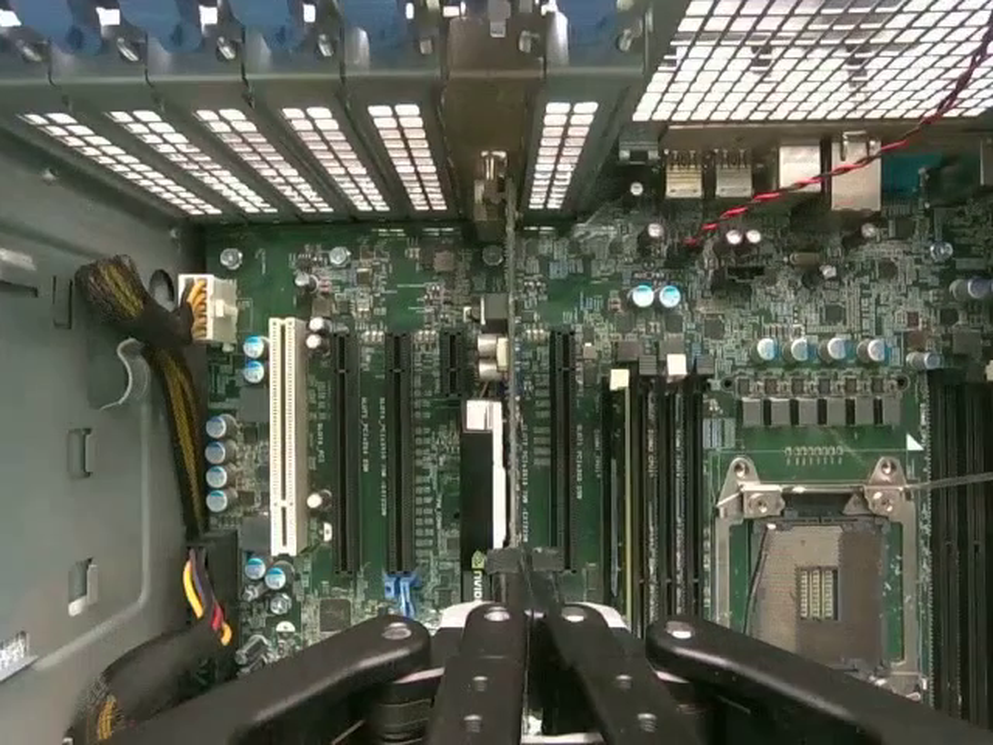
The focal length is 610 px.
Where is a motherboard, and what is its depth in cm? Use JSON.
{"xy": [626, 396], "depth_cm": 20.5}
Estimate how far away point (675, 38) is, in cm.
14.9
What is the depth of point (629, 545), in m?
0.226
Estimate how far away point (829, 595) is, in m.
0.227
